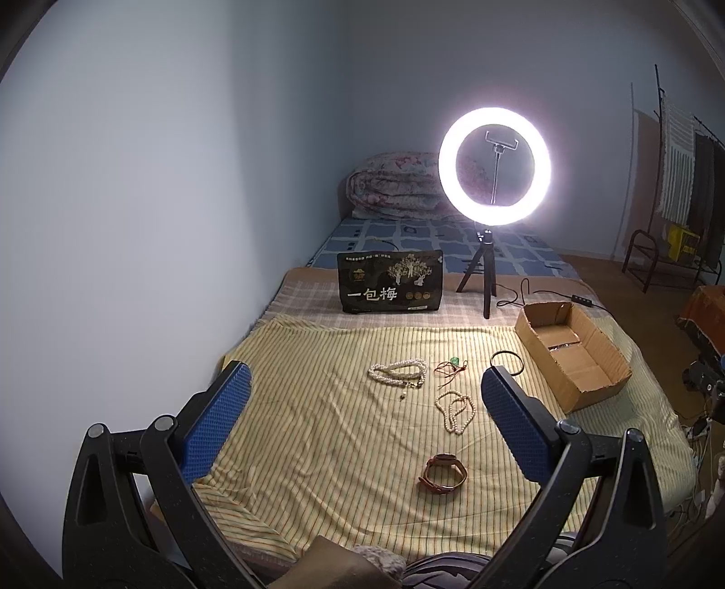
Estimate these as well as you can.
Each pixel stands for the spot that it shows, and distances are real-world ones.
Point (x=129, y=311) and point (x=331, y=368) are 35.9 cm apart.
The camera sees point (x=372, y=424) at a depth of 39.4 cm.
Looking at point (x=331, y=368) and point (x=129, y=311), the camera sits closer to point (x=129, y=311).
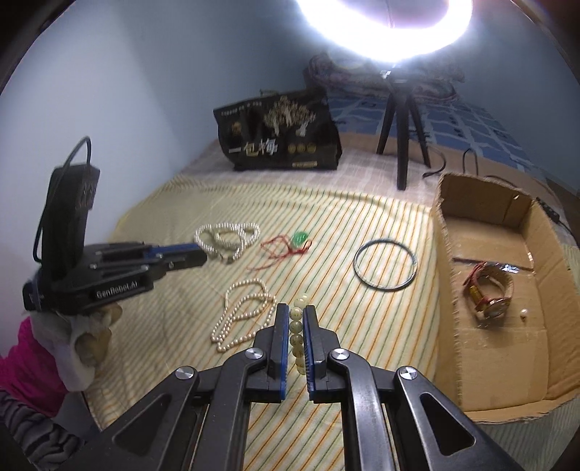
Point (x=115, y=202) and point (x=263, y=134) are 38.9 cm apart.
The camera sees point (x=136, y=140) at a depth of 40.4 cm.
Looking at point (x=313, y=103) and point (x=115, y=202), the camera sits closer to point (x=313, y=103).
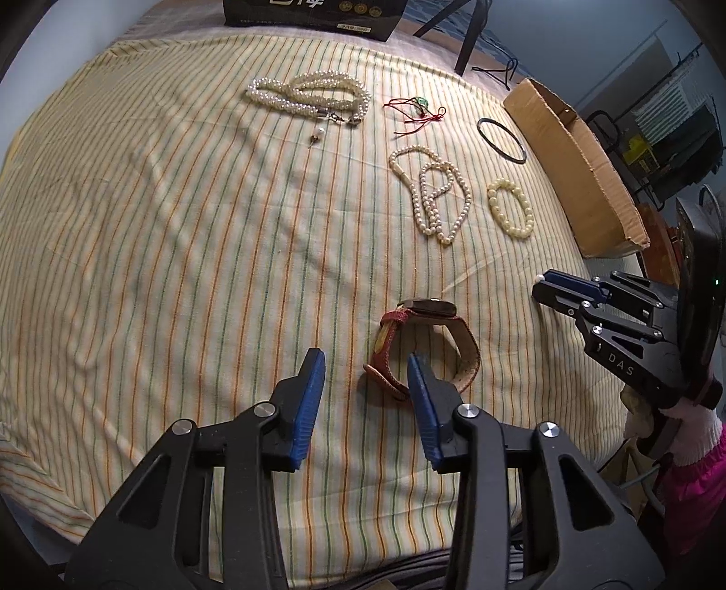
Point (x=278, y=347) and point (x=359, y=332) are 4.3 cm apart.
The camera sees point (x=180, y=366) at a depth of 11.1 cm.
Looking at point (x=359, y=332) and point (x=460, y=146), the camera sits closer to point (x=359, y=332).
